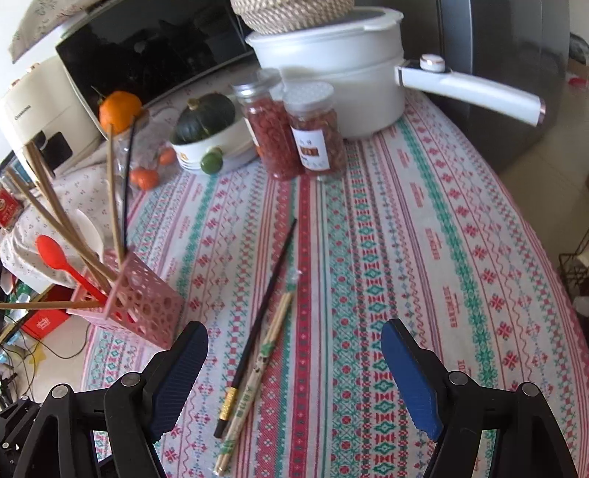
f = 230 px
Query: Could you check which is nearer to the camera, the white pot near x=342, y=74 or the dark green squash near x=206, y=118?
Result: the white pot
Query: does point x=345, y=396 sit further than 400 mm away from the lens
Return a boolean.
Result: false
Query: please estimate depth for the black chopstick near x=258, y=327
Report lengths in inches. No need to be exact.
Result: 10 in
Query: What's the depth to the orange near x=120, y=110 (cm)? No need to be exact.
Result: 33 cm
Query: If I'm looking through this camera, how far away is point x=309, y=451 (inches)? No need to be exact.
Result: 7 in
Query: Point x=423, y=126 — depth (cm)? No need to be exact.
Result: 37 cm
